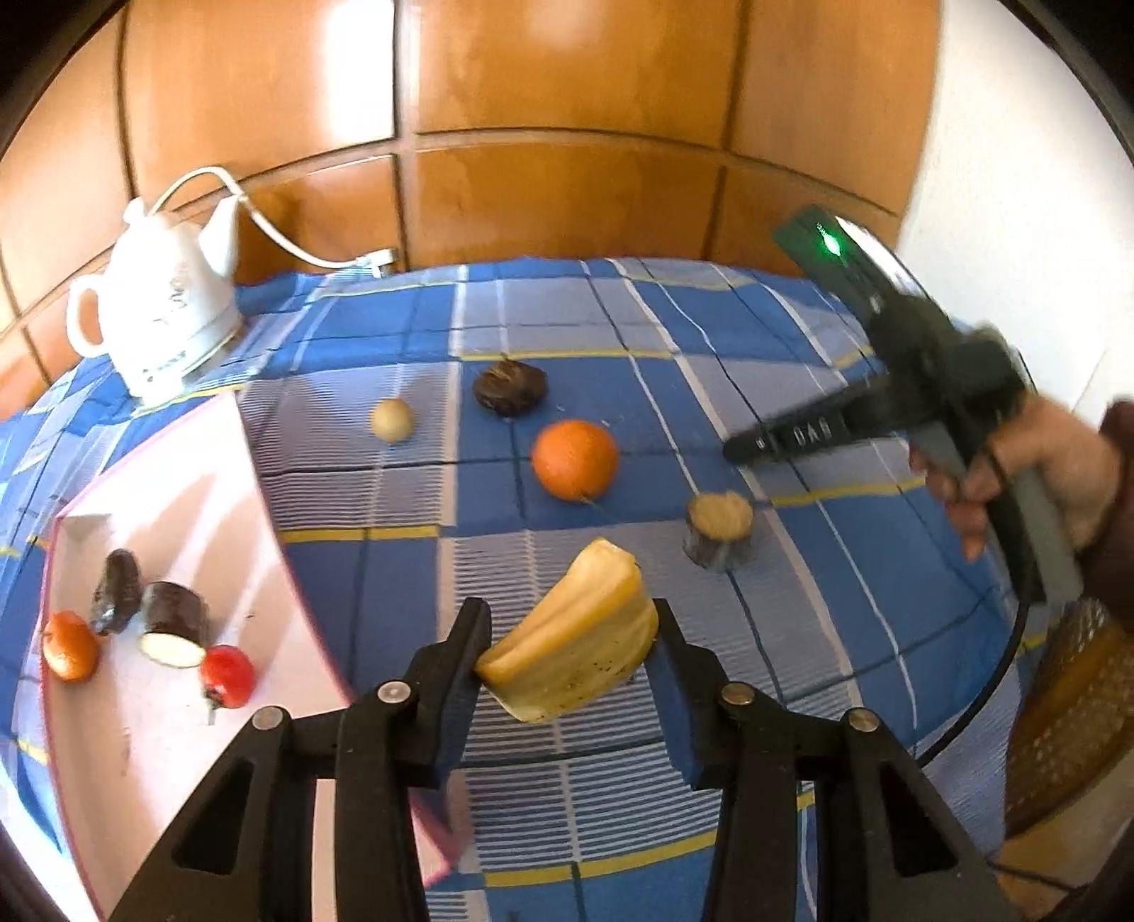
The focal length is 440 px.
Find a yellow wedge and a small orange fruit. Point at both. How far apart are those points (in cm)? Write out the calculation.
Yellow wedge: pixel (592, 628), depth: about 9.0 cm
Small orange fruit: pixel (573, 452), depth: about 20.2 cm
Gap in the image plane: about 4.8 cm
Depth gap = 20.2 - 9.0 = 11.2 cm
Distance = sqrt(gap in the image plane^2 + depth gap^2) = sqrt(4.8^2 + 11.2^2) = 12.2 cm
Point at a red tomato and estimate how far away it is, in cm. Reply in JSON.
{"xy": [226, 670], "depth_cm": 12.2}
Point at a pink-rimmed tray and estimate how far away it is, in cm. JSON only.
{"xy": [214, 539], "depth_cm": 18.4}
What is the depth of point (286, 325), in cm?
34.9
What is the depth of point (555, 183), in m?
0.41
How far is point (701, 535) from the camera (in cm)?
19.0
